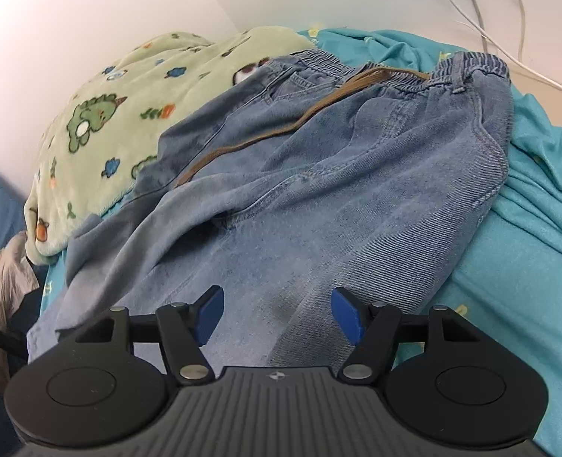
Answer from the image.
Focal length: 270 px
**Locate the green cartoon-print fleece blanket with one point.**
(103, 130)

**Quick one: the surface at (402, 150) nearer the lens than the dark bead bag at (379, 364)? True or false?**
No dark bead bag in this image.

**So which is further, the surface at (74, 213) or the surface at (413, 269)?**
surface at (74, 213)

